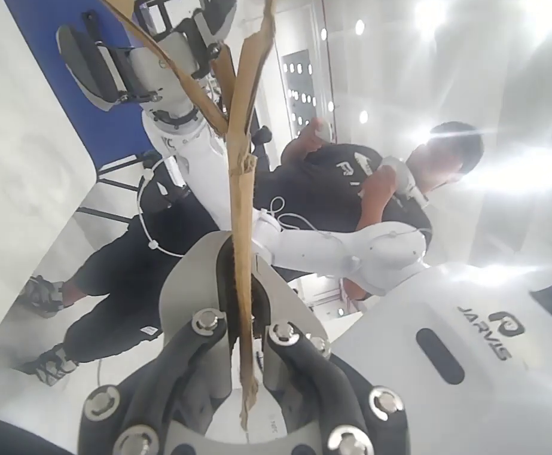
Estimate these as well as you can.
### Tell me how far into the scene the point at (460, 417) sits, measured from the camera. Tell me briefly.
Approximately 0.275 m.

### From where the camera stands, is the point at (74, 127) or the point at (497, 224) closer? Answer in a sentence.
The closer one is the point at (74, 127).

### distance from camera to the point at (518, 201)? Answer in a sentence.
Its depth is about 4.653 m.

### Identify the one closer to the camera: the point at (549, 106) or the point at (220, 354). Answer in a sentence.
That would be the point at (220, 354).

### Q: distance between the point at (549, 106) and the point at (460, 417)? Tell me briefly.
roughly 5.592 m

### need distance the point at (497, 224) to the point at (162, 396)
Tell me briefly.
About 6.039 m.

